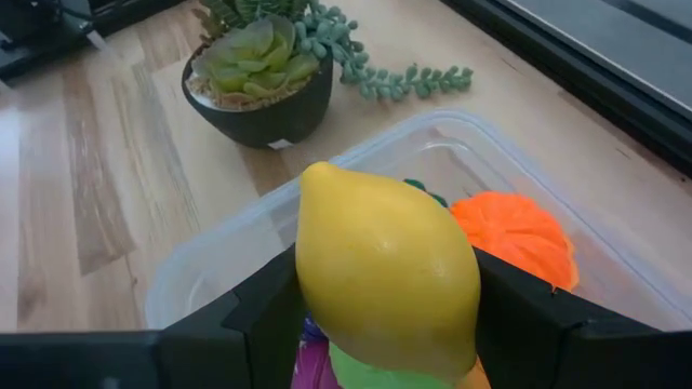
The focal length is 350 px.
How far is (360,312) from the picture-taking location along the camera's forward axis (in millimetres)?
73

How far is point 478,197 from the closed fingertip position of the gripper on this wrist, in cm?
5.8

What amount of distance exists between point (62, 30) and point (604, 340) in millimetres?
497

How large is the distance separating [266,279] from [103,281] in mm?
213

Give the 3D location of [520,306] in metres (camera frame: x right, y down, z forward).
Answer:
(0.035, 0.022, 0.070)

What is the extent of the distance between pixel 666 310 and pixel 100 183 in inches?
14.79

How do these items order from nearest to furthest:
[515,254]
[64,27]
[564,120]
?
[515,254], [564,120], [64,27]

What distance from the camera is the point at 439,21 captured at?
31.0 cm

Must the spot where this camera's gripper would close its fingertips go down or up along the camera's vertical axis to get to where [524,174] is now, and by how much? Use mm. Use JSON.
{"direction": "up", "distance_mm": 28}

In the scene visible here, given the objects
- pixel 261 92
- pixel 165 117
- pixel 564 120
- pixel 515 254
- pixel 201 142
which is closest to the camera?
pixel 515 254

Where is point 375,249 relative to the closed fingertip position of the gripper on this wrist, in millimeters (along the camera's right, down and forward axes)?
(-5, -8, -37)

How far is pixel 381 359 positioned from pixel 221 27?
9.07 inches

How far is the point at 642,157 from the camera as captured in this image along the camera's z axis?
214 millimetres

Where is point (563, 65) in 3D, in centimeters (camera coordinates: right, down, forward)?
(15.3, -9.3, 24.5)

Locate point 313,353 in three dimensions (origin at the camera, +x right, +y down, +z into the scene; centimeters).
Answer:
(-1.4, 6.4, 14.2)

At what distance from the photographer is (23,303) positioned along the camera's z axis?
9.14 inches

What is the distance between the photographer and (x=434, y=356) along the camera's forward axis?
76mm

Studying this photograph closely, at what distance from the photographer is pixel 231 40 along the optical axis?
0.686ft

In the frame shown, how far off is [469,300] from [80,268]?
0.267 m

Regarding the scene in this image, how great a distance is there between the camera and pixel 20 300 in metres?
0.233

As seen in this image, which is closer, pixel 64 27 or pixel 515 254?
pixel 515 254

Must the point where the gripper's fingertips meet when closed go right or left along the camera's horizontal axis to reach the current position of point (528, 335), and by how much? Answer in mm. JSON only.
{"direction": "right", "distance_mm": 25}

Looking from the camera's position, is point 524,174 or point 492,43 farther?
point 492,43

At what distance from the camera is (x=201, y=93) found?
0.219 metres

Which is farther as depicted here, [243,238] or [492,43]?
[492,43]

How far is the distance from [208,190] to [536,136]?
9.15 inches

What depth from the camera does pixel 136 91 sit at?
0.329 meters
